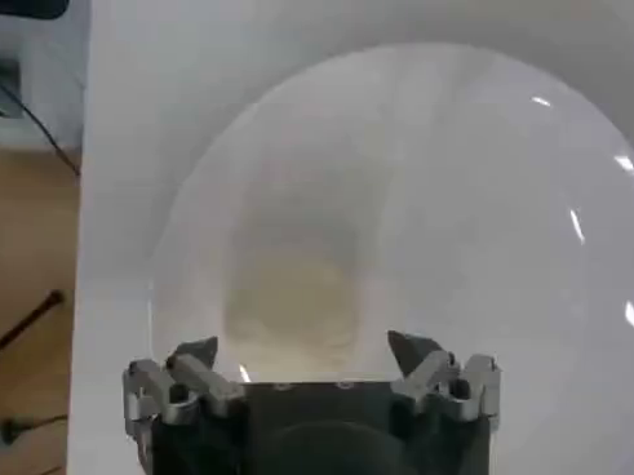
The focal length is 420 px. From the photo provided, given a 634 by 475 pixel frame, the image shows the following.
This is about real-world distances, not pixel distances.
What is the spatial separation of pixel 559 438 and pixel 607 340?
0.071 metres

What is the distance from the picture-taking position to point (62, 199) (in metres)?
0.876

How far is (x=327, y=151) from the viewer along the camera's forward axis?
0.802 feet

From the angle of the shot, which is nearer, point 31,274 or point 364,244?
point 364,244

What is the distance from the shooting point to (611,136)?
25.2 centimetres

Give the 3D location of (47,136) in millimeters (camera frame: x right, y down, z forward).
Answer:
(-457, -172, 676)

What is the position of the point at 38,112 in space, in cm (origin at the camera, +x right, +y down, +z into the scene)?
(-46.6, -20.8, 66.6)

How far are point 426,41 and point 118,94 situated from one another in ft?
0.600

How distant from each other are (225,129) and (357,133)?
0.077 metres

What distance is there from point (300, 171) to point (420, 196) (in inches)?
2.88

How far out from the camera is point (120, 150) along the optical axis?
9.50 inches

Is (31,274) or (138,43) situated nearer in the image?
(138,43)

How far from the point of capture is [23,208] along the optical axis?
0.871 meters

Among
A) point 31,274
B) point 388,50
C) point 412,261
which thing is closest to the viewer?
point 388,50

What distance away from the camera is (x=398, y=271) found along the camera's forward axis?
0.262 meters

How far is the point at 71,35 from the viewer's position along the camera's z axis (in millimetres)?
651

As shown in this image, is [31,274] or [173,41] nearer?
[173,41]

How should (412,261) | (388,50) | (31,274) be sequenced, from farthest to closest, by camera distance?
(31,274) > (412,261) > (388,50)

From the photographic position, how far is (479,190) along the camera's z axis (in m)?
0.258

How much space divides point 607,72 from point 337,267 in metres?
0.198

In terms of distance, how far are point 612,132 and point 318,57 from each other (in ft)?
0.570

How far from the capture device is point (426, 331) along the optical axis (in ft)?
0.879

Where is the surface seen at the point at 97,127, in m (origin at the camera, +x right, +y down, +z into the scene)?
(-0.130, -0.065, 0.239)
